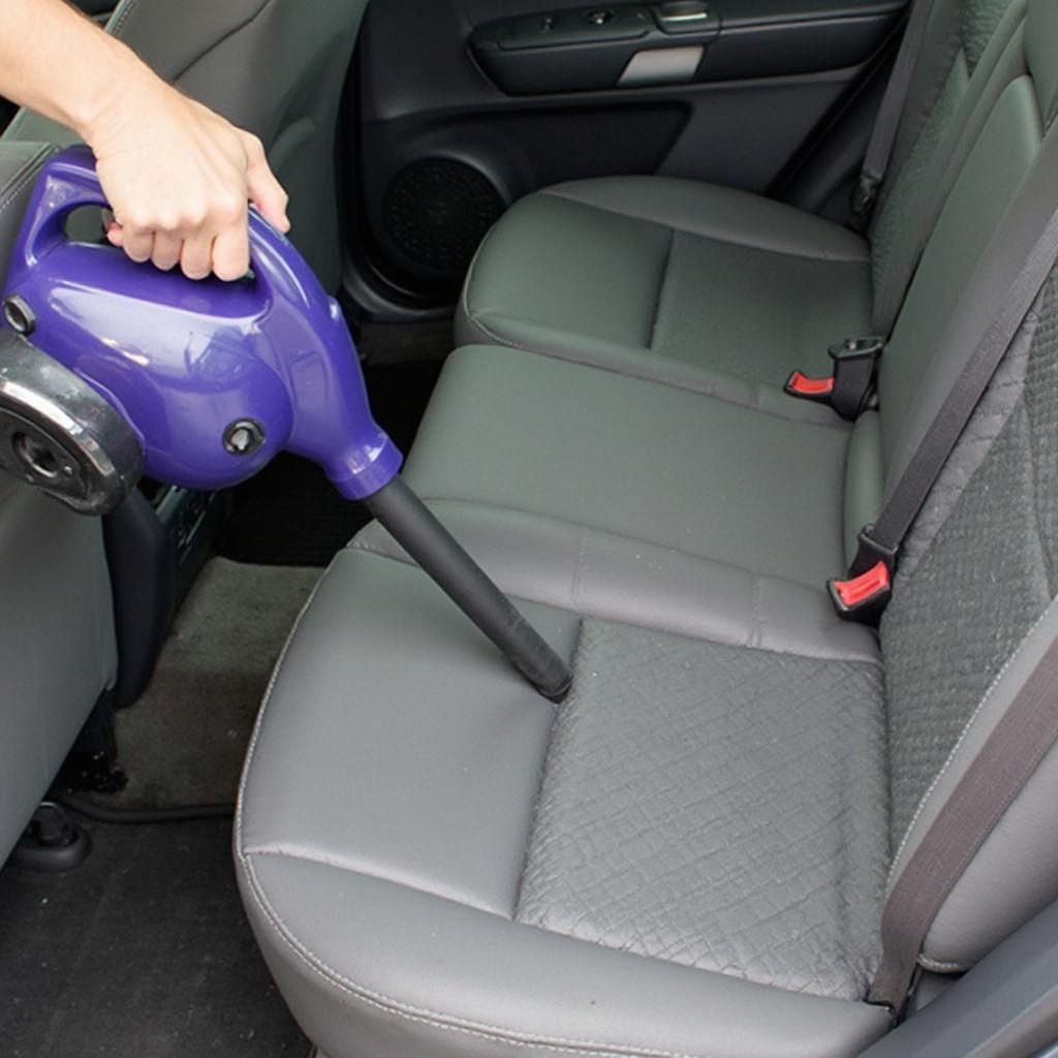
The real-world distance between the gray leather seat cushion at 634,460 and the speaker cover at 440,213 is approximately 2.6 feet.
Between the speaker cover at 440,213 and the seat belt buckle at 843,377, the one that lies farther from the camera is the speaker cover.
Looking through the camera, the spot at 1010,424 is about 6.6 feet away.
